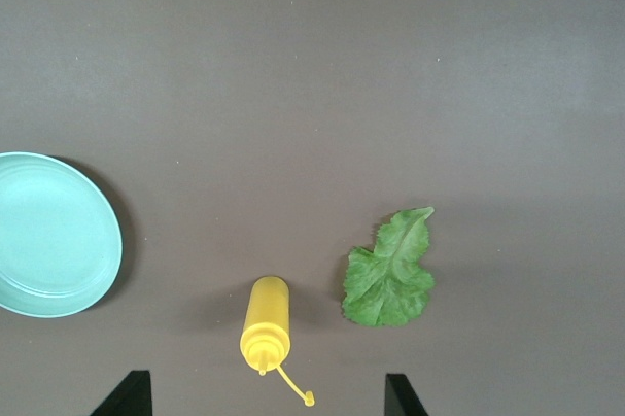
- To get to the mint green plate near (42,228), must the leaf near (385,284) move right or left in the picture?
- left
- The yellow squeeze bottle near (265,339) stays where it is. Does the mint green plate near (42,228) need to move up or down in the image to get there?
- down
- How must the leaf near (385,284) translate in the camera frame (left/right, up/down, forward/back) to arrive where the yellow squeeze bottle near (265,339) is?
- 14.0 cm to the left, 3.4 cm down and 13.4 cm back
